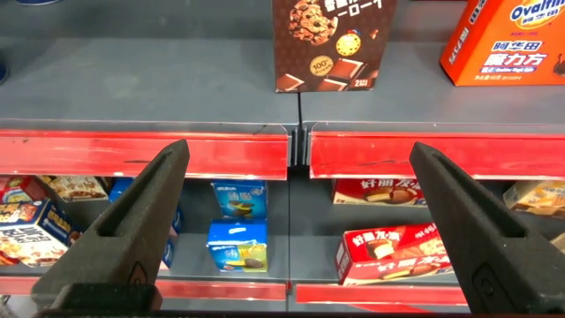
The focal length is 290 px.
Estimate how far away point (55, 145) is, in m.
0.246
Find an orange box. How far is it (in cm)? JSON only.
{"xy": [505, 49], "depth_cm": 23.7}
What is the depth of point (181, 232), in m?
0.609
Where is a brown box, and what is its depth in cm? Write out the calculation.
Pixel: (330, 31)
Edge pixels: (274, 46), (384, 46)
Size in pixels = 384 - 274 = 110 px
Actual size ≈ 8.7 cm
Depth = focal length * actual size / size in pixels = 290 * 8.7 / 110 = 22.9 cm
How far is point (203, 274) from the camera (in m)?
0.556
